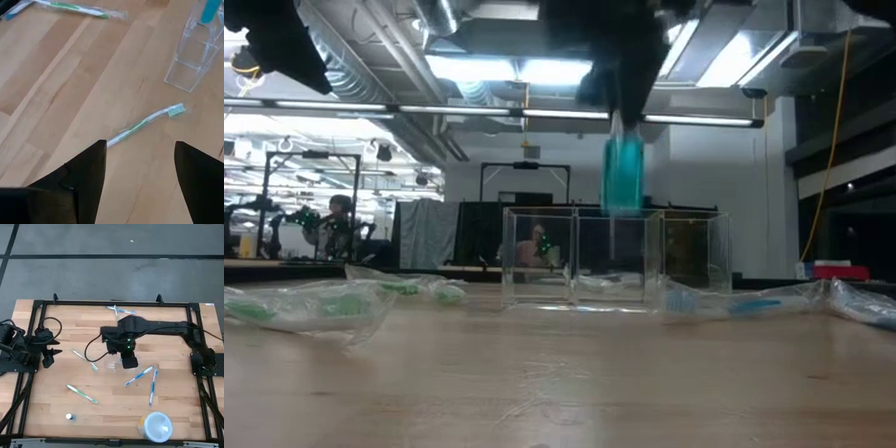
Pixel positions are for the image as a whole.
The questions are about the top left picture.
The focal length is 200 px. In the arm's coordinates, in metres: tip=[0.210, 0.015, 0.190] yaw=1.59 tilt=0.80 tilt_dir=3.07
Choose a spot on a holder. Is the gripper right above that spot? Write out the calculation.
Holder: at (198, 50)
Going straight down, the gripper lands at: (116, 186)
Error right in the picture: about 0.161 m
Error up in the picture: about 0.256 m
Picture right, in the arm's axes = (cos(yaw), sin(yaw)) = (cos(1.59), sin(1.59)) = (-0.019, 1.000)
Picture up, in the arm's axes = (-sin(yaw), cos(yaw)) = (-1.000, -0.019)
Move = error right * picture right + error up * picture up = 0.161 * (-0.019, 1.000) + 0.256 * (-1.000, -0.019) = (-0.259, 0.156) m
New position = tip + move = (0.210, 0.015) + (-0.259, 0.156) = (-0.049, 0.171) m
Distance to move = sqrt((-0.259)^2 + 0.156^2) = 0.302 m
Lined up (within 0.02 m)? 0.302 >= 0.02, so no
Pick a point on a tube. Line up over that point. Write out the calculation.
Tube: at (209, 9)
Going straight down, the gripper lands at: (116, 186)
Error right in the picture: about 0.137 m
Error up in the picture: about 0.248 m
Picture right, in the arm's axes = (cos(yaw), sin(yaw)) = (cos(1.59), sin(1.59)) = (-0.019, 1.000)
Picture up, in the arm's axes = (-sin(yaw), cos(yaw)) = (-1.000, -0.019)
Move = error right * picture right + error up * picture up = 0.137 * (-0.019, 1.000) + 0.248 * (-1.000, -0.019) = (-0.251, 0.132) m
New position = tip + move = (0.210, 0.015) + (-0.251, 0.132) = (-0.041, 0.147) m
Distance to move = sqrt((-0.251)^2 + 0.132^2) = 0.284 m
Lined up already (within 0.02 m)? 0.284 >= 0.02, so no
